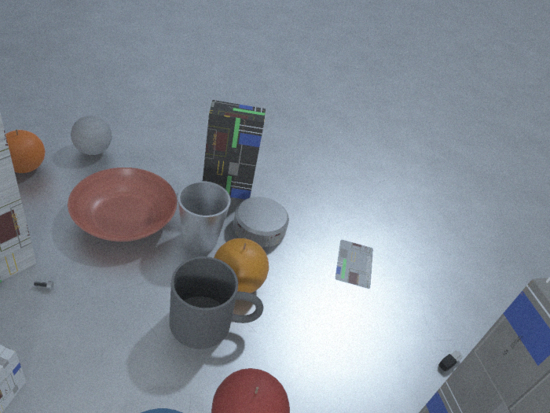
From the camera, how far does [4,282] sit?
62.7 centimetres

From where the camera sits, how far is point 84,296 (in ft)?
2.080

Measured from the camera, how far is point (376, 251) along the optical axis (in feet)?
2.594

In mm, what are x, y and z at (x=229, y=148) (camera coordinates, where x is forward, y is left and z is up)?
(754, 72, 90)

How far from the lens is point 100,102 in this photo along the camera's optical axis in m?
0.958

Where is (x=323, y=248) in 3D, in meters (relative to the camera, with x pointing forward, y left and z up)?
(0.773, -0.076, -0.067)

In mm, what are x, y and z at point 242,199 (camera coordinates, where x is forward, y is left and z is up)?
(824, 56, 12)

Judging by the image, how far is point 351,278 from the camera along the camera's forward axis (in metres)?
0.738

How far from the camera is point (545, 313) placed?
400 mm

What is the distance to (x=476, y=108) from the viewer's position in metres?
1.211

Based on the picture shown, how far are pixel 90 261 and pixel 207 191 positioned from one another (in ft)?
0.630

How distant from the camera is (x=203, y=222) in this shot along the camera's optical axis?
2.183ft

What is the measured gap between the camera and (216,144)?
0.749m

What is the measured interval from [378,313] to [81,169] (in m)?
0.530
